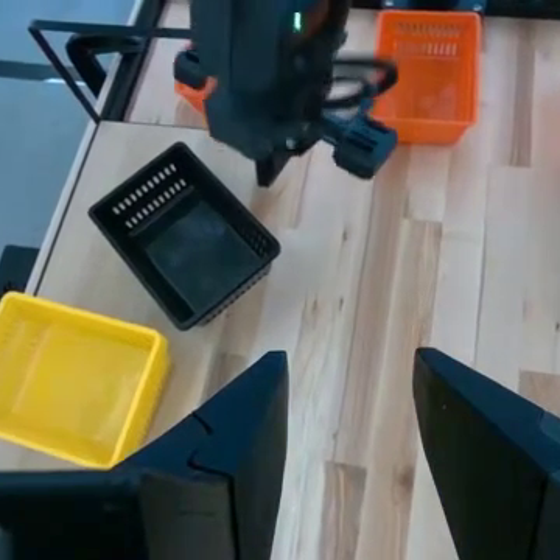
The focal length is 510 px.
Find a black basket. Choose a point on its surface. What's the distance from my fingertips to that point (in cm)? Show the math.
Where the fingertips would meet: at (350, 373), depth: about 11.0 cm
Black basket: at (196, 248), depth: about 52.3 cm
Forward = object depth - fingertip depth = 52.3 - 11.0 = 41.3 cm
Right of the fingertips: about -12.1 cm
Down from the fingertips: about -5.8 cm
Straight-line distance = sqrt(forward^2 + right^2 + down^2) = sqrt(41.3^2 + (-12.1)^2 + (-5.8)^2) = 43.4 cm
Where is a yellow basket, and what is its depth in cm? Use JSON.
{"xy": [61, 383], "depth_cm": 46.1}
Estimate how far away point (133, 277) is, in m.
0.515
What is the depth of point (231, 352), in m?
0.519
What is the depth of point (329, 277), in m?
0.537
